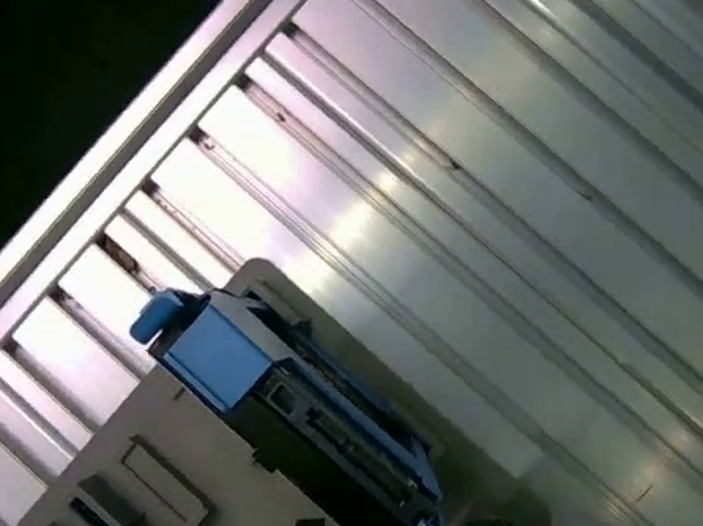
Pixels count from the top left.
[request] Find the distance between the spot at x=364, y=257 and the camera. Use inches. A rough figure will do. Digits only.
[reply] 14
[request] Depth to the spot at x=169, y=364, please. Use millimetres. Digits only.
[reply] 188
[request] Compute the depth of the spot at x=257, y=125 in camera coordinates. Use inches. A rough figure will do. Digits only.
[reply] 14
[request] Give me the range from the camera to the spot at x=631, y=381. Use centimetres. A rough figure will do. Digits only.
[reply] 34
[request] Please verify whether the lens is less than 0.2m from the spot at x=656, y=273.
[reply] no
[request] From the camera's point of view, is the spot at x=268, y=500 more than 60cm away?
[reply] no
